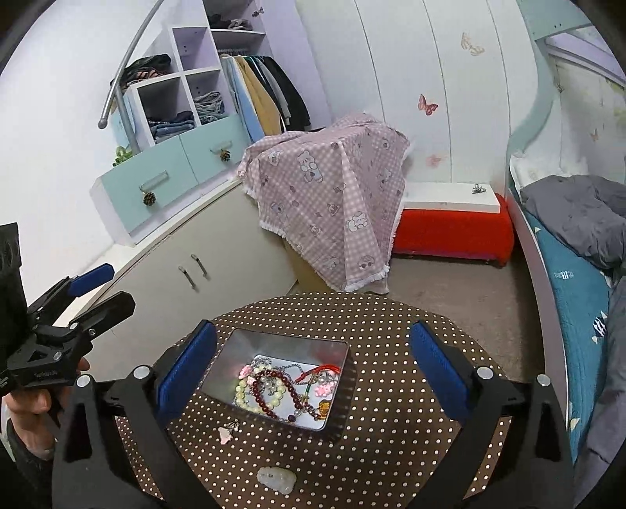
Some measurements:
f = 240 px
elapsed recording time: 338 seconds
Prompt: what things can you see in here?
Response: there's an open box of bracelets, a polka dot table, a pink checked cloth, a red seat, shelves with clothes, cabinets and a bed.

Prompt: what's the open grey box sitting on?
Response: table

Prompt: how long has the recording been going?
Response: 338 seconds

Prompt: What's the z-distance of point x=142, y=268 from the camera in centimeters? Round it. Digits only.
Response: 65

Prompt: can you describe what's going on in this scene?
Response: it's a bedroom with a polka dot table in the foreground, holding an open box of beaded jewelry. black grippers with blue pads reach in around the table. behind it there are shelves with clothes, a draped checked cloth, a red seat and a bed.

